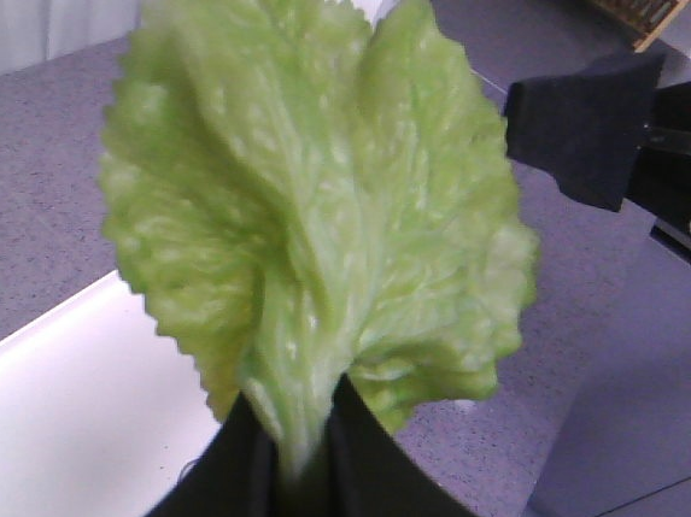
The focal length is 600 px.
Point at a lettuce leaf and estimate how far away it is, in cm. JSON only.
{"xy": [306, 180], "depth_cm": 9.7}
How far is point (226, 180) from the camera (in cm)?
10.3
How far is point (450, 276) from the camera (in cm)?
11.6
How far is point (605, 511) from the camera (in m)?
1.240
